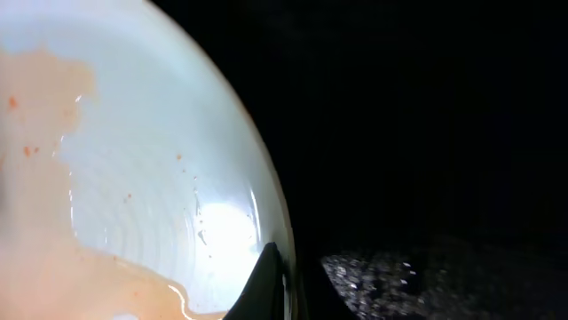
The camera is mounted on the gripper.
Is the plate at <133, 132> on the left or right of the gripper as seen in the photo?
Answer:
Easy: left.
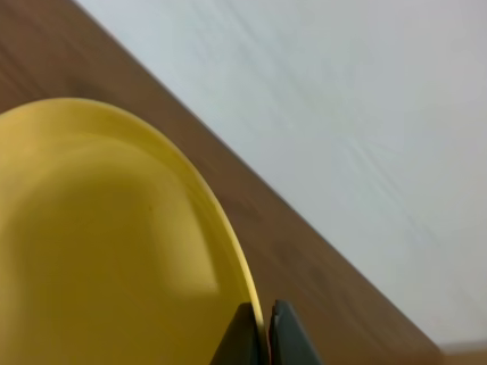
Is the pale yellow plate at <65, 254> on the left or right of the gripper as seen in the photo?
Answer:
Easy: left.
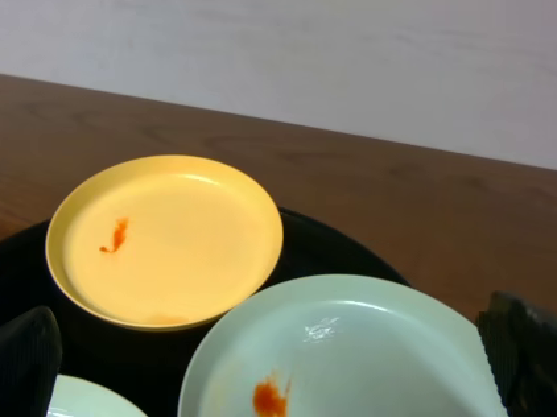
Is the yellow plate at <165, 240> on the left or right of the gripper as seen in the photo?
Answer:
Easy: left.
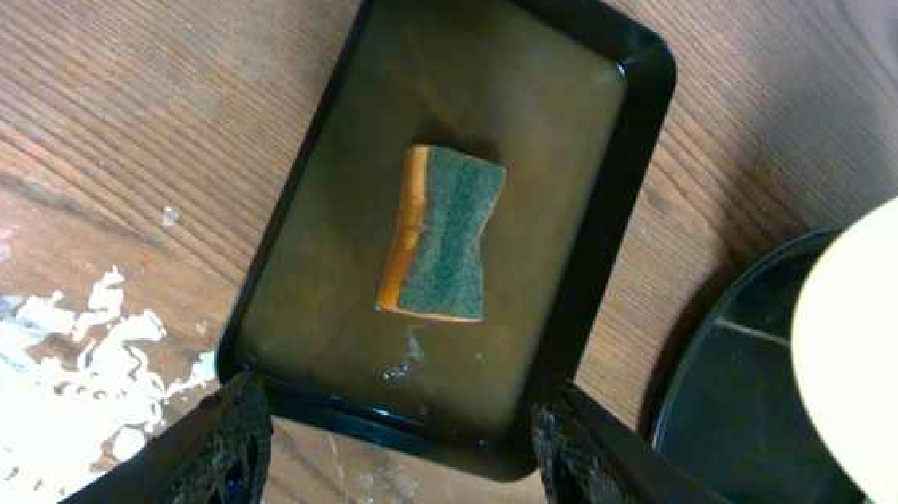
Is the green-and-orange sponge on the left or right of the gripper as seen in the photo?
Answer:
Easy: right.
